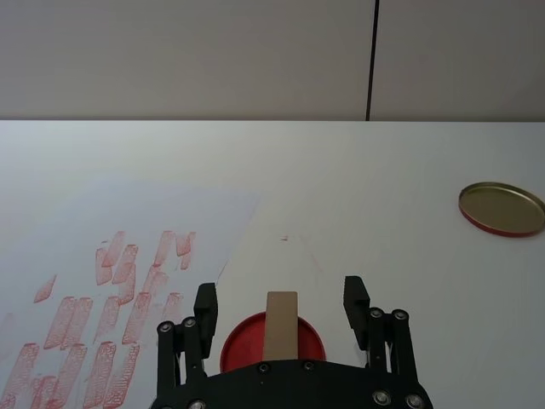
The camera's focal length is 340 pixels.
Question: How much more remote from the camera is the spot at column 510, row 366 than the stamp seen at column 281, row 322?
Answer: 2.2 inches

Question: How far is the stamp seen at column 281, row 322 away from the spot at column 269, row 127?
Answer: 13.0 inches

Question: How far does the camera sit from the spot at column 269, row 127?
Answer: 17.3 inches

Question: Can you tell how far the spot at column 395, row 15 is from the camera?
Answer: 14.0 inches

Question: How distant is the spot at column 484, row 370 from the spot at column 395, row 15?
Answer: 13.4 inches

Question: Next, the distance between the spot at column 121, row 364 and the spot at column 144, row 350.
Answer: 0.6 inches

